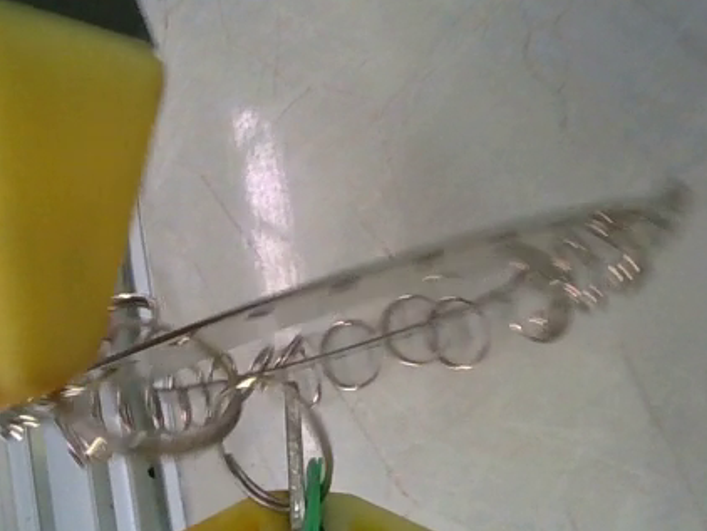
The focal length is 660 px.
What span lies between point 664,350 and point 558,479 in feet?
0.160

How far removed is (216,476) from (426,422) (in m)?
0.079

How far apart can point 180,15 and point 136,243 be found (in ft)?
0.293

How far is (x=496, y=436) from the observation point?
20.7 cm

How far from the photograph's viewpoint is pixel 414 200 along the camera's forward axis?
0.722 ft

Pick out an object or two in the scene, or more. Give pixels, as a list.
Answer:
- keyring (409, 330)

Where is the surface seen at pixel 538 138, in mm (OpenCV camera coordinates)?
(57, -39, 211)

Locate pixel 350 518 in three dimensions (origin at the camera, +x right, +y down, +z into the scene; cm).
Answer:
(0.0, 3.2, 8.1)

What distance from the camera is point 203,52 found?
9.70 inches

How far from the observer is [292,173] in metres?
0.233

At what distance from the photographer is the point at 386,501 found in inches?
8.46

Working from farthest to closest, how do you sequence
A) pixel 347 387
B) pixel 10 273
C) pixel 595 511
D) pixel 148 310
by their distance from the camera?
pixel 148 310 → pixel 347 387 → pixel 595 511 → pixel 10 273

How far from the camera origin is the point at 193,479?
0.771ft

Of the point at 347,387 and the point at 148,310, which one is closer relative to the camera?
the point at 347,387

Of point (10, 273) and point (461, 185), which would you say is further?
point (461, 185)

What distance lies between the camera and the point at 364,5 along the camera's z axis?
230mm

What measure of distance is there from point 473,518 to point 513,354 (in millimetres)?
53

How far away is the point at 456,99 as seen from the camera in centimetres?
21.9
